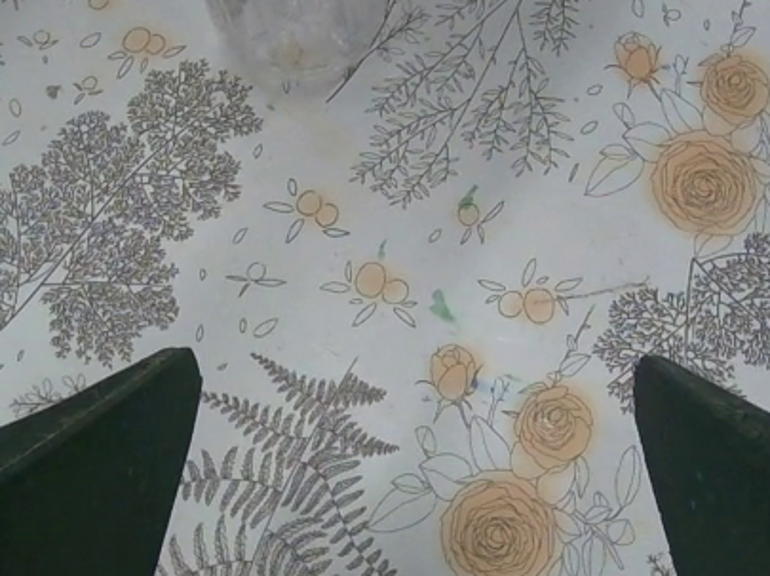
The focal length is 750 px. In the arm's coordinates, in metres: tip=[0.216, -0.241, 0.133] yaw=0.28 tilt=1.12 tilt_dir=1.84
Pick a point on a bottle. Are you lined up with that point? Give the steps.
Bottle: pixel (314, 8)
Spot straight below the gripper: (412, 409)
Gap right in the picture ≈ -0.034 m
Gap up in the picture ≈ 0.134 m
Picture right, in the arm's axes = (cos(yaw), sin(yaw)) = (cos(0.28), sin(0.28)) = (0.961, 0.276)
Picture up, in the arm's axes = (-sin(yaw), cos(yaw)) = (-0.276, 0.961)
Move = gap right · picture right + gap up · picture up = -0.034 · (0.961, 0.276) + 0.134 · (-0.276, 0.961) = (-0.070, 0.119) m
Goal = tip + move = (0.216, -0.241) + (-0.070, 0.119) = (0.146, -0.122) m
Distance to move = √((-0.070)² + 0.119²) = 0.138 m
Lined up (within 0.02 m)? 0.138 ≥ 0.02, so no
